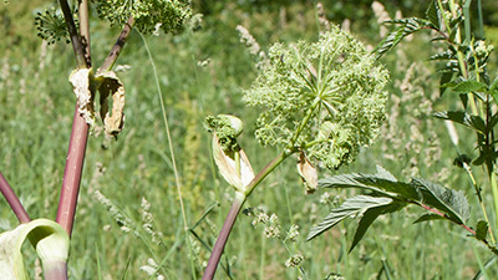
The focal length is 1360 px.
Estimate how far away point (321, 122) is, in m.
1.010
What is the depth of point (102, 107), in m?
1.035
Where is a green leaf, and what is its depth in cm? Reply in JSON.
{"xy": [390, 199], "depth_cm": 102.3}
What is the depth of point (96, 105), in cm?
101.7
